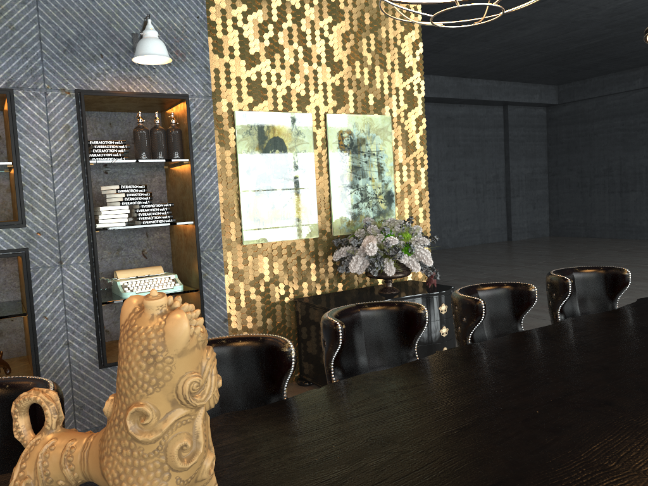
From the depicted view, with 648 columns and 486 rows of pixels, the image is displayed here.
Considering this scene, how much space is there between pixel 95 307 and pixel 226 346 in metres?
2.08

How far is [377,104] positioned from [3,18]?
9.98 feet

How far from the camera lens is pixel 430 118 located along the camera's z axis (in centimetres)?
1445

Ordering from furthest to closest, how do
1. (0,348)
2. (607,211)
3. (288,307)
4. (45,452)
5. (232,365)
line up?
(607,211) > (288,307) > (0,348) > (232,365) > (45,452)

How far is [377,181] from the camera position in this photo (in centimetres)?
521

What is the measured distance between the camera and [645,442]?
56.3 inches

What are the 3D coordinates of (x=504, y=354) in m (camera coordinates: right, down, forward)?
(0.72, 0.47, 2.24)

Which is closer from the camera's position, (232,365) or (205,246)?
(232,365)

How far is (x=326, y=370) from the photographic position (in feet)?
7.62

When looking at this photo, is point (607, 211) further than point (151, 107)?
Yes

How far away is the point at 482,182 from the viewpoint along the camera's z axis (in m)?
15.5

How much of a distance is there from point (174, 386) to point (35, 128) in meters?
3.13

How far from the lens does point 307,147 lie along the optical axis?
4.81 meters

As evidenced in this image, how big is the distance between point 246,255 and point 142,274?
825 mm

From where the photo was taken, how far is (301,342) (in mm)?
4745

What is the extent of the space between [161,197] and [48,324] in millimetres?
1360

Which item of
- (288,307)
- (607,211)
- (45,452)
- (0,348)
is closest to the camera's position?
(45,452)

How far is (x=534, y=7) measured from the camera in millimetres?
8756

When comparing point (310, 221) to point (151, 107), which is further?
point (310, 221)

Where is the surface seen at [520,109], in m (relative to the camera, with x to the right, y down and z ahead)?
(5.59, -3.64, 15.96)

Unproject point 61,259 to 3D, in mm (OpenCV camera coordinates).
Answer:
(-1696, 145, 3629)

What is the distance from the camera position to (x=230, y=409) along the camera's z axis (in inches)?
78.8

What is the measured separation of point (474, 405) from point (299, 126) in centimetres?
343
